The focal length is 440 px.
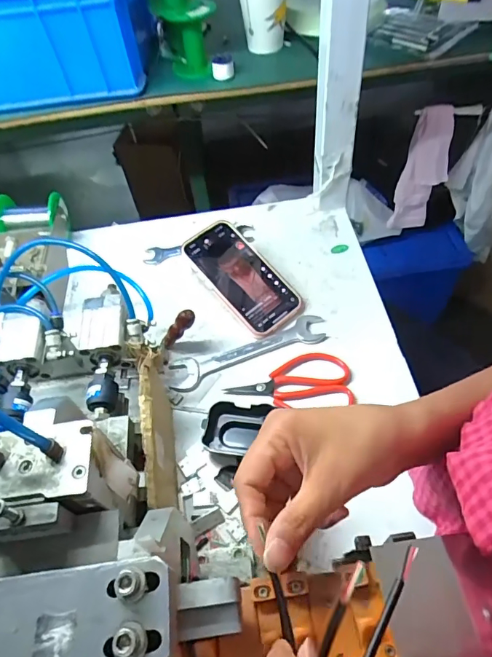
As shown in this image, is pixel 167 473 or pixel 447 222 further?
pixel 447 222

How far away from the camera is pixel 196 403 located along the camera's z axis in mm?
462

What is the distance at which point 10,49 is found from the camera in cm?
52.7

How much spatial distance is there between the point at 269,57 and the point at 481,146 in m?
0.498

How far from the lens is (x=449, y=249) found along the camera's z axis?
107.5 centimetres

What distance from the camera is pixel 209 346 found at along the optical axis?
504 millimetres

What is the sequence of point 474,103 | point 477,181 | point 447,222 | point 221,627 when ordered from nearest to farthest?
1. point 221,627
2. point 474,103
3. point 477,181
4. point 447,222

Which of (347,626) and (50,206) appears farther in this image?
(50,206)

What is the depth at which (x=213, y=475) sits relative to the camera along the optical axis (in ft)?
1.361

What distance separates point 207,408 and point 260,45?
0.518 metres

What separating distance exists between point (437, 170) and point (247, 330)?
60.6cm

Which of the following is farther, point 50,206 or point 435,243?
point 435,243

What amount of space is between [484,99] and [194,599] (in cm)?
90.3

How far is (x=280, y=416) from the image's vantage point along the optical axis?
0.256 meters

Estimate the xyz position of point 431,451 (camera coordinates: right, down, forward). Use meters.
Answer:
(0.116, 0.077, 0.275)

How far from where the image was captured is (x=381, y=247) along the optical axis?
104.6 cm

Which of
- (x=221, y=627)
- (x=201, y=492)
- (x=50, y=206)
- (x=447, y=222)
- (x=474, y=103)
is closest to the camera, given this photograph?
(x=221, y=627)

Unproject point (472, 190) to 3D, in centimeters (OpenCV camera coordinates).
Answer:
(46.9, -28.5, 91.0)

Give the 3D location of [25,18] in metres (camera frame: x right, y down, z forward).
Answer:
(-0.248, -0.349, 0.496)

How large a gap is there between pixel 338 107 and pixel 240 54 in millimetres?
213

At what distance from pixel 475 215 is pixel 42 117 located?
0.842 metres

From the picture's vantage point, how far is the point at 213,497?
15.81 inches

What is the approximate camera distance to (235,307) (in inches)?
19.77
